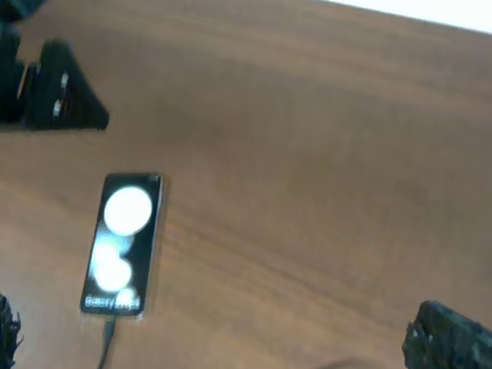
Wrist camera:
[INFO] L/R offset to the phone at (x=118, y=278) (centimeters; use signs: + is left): 10.8
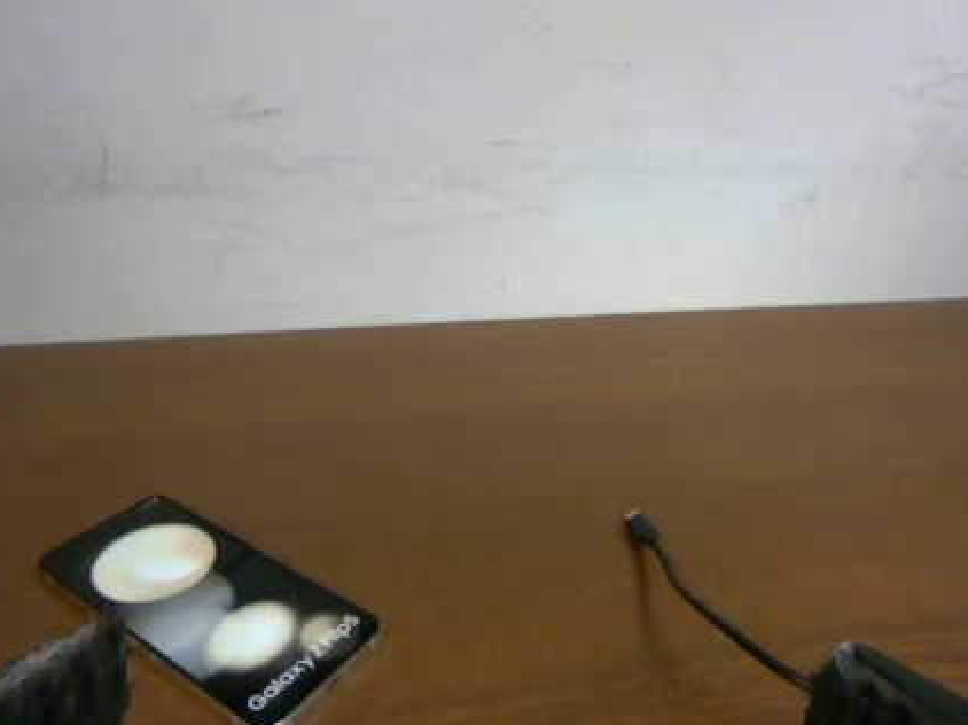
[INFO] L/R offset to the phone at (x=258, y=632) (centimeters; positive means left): 9.7
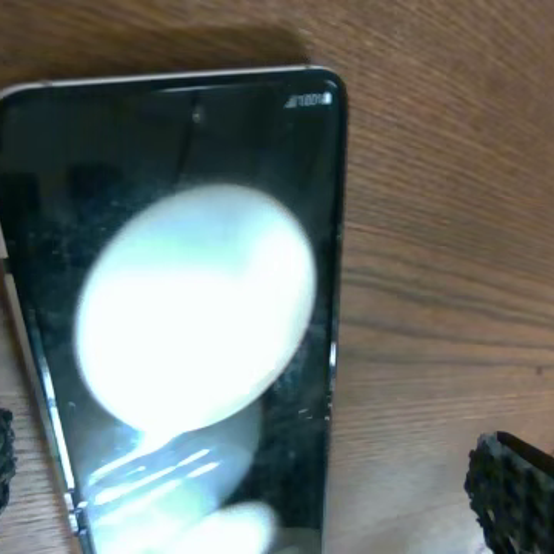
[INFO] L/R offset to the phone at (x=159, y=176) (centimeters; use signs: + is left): 1.6
